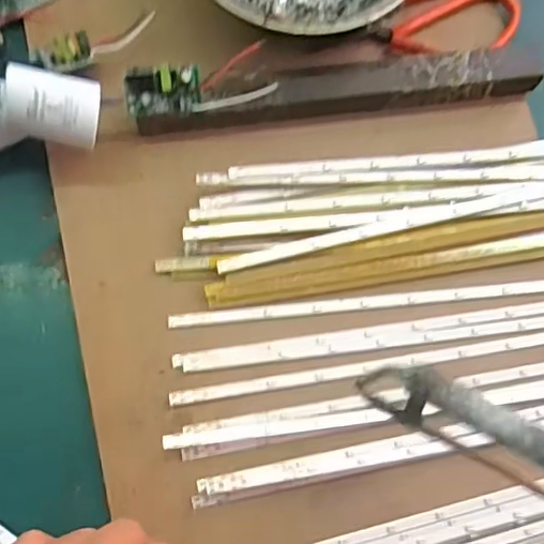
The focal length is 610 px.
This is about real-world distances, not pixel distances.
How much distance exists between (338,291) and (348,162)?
0.226 ft

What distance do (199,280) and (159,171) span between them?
6.3 centimetres

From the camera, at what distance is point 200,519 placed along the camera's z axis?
280mm

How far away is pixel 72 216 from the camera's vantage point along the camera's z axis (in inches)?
12.87

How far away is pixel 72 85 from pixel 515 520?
30.0cm

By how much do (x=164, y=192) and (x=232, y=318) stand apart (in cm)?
7.7

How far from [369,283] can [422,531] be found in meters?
0.128

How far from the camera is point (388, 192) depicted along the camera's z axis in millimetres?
340

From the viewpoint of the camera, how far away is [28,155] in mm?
341

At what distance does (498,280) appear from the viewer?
0.339 meters

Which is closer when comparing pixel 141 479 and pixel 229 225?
pixel 141 479

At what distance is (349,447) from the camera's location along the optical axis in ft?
0.972

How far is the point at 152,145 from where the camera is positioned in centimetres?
34.3

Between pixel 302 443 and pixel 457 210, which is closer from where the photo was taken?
pixel 302 443

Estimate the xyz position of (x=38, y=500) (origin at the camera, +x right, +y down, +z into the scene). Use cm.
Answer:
(-11.5, 11.1, 27.6)

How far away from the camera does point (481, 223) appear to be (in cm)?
33.9

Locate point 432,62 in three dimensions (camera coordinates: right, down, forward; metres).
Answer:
(0.082, -0.104, 0.359)

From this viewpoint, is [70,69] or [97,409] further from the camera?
[70,69]

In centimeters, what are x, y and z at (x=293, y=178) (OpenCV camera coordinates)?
(1.0, -4.5, 33.8)

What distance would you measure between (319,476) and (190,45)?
0.793 ft

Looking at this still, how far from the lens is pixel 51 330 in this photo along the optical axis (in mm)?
313
